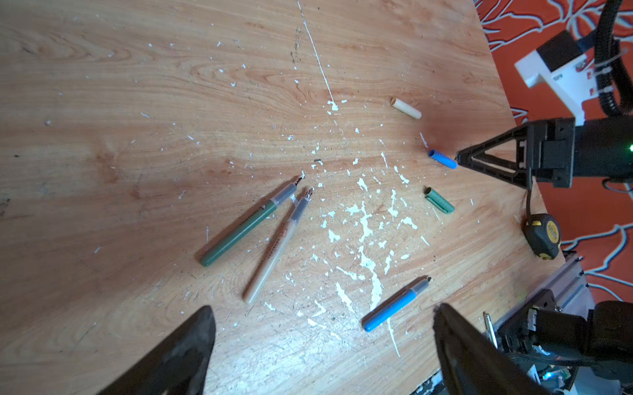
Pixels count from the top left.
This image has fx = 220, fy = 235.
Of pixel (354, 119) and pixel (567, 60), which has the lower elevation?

pixel (354, 119)

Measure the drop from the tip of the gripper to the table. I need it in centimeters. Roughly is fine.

14

